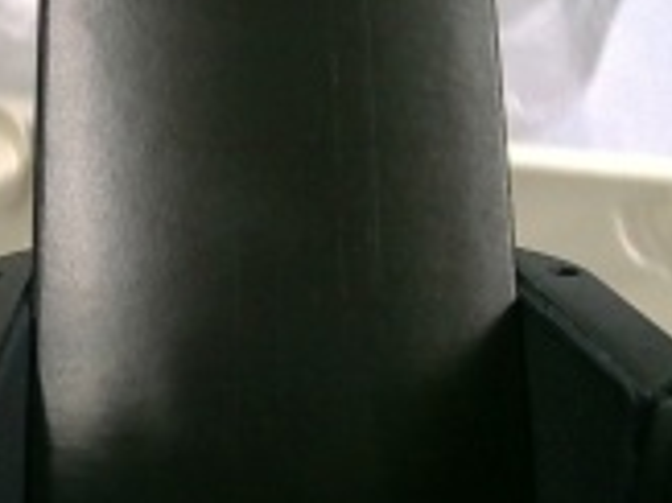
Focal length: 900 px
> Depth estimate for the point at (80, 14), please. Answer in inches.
~3.4 inches
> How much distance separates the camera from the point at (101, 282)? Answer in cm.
~8.2 centimetres
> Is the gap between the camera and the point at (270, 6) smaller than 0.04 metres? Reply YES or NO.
NO
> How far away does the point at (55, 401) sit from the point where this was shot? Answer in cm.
~7.9 centimetres
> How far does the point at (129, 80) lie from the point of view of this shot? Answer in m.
~0.086 metres
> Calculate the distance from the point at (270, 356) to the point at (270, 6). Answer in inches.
~1.4 inches
